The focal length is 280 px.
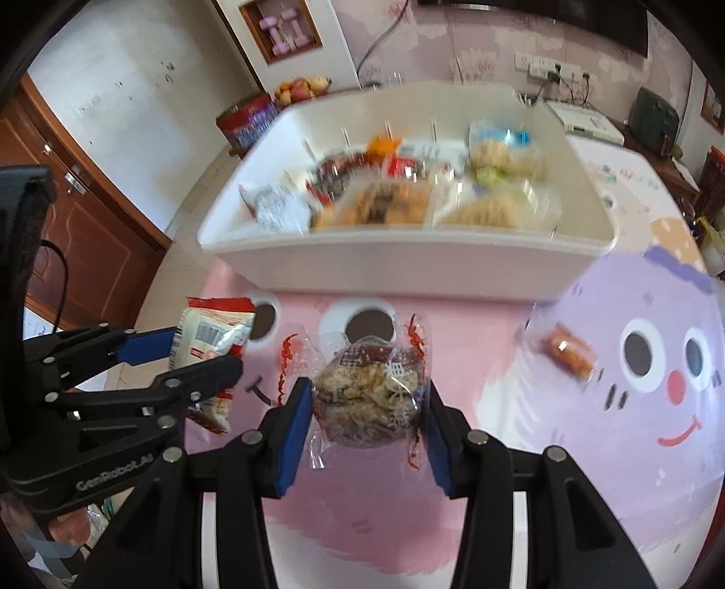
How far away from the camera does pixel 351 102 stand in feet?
0.880

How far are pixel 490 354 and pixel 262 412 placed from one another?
18.7cm

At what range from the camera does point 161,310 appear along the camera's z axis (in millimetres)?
1317

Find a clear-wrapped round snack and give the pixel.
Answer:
(369,399)

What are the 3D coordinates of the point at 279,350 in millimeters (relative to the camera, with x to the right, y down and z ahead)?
(-73, 33, 233)

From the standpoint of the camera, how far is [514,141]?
0.729 ft

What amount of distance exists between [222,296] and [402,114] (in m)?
0.303

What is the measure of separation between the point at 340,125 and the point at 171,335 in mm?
315

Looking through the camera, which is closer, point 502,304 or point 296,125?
point 502,304

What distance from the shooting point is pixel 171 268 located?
57.59 inches

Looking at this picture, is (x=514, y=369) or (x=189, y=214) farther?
(x=189, y=214)

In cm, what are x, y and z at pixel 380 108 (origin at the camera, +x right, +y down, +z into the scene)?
(2.1, -24.9, 27.1)

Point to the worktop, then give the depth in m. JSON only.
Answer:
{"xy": [453, 521], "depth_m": 0.141}

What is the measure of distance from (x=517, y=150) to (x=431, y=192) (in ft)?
0.358

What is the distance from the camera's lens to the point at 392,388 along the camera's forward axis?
9.3 cm

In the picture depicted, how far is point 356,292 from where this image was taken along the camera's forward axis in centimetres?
23.0

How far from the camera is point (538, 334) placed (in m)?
0.180

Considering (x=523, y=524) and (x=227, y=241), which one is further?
(x=227, y=241)

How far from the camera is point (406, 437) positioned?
9.3cm
